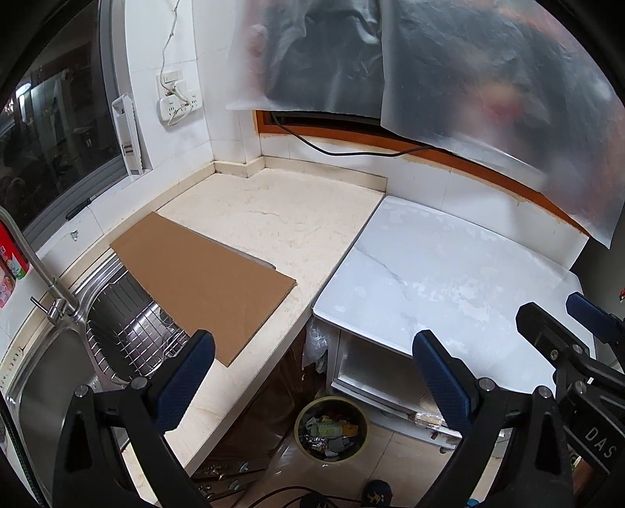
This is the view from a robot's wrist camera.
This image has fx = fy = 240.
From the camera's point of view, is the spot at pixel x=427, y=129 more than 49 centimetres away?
No

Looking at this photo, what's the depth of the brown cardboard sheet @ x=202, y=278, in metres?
From the viewpoint of this photo, the brown cardboard sheet @ x=202, y=278 is 0.381 metres away.

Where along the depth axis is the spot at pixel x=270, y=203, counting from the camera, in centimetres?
The distance between the lens and the spot at pixel x=270, y=203 is 55.7 centimetres.

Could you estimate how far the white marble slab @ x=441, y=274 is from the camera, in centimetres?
The distance between the lens and the white marble slab @ x=441, y=274 is 38.1 centimetres.

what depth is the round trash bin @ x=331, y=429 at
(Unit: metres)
Looking through the camera, the round trash bin @ x=331, y=429 is about 0.693 metres away.

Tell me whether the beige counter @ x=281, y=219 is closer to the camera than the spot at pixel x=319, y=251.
No

